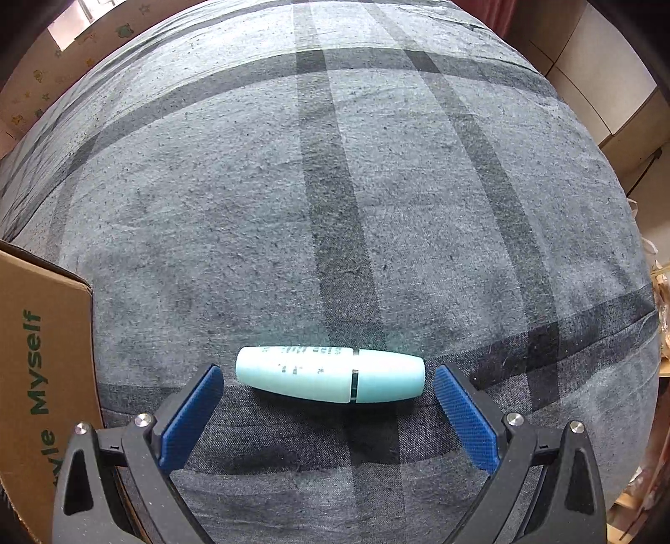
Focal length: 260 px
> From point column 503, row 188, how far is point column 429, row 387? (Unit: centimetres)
14.0
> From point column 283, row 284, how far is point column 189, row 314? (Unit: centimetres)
6.0
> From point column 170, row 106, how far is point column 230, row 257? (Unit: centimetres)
20.5
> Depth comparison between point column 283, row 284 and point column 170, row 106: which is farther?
point column 170, row 106
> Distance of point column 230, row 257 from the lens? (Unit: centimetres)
13.9
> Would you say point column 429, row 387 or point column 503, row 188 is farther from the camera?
point column 503, row 188
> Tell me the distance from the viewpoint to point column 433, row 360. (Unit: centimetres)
12.0
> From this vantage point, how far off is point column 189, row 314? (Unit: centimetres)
13.3
